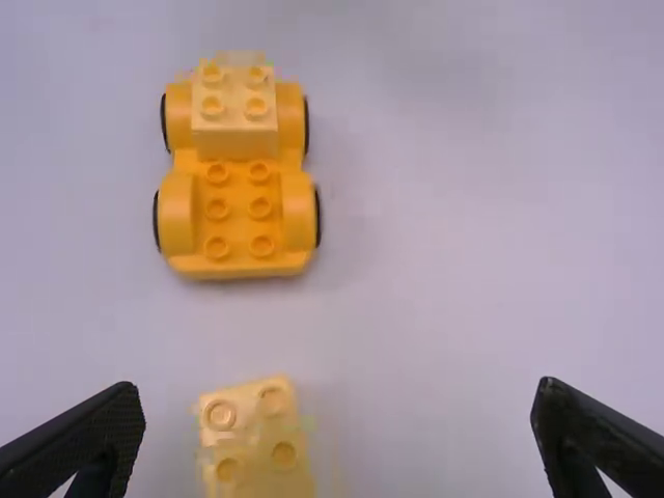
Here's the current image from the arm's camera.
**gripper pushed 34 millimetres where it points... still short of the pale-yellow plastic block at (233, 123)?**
Yep.

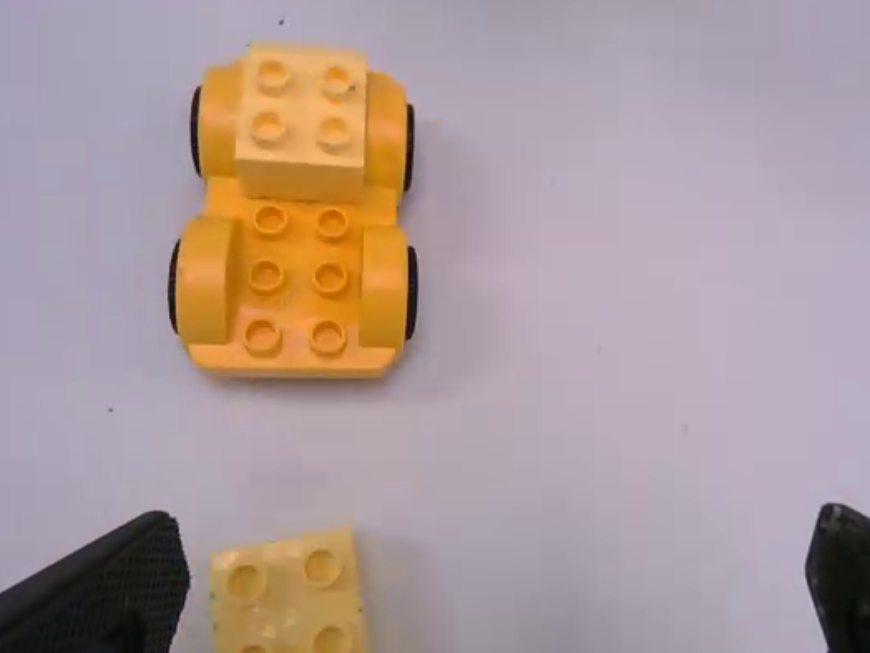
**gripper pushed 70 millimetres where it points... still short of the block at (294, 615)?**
Nope.

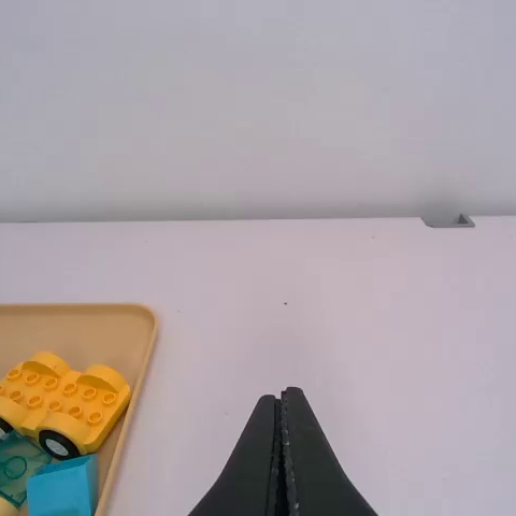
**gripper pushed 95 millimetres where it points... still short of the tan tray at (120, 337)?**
Yep.

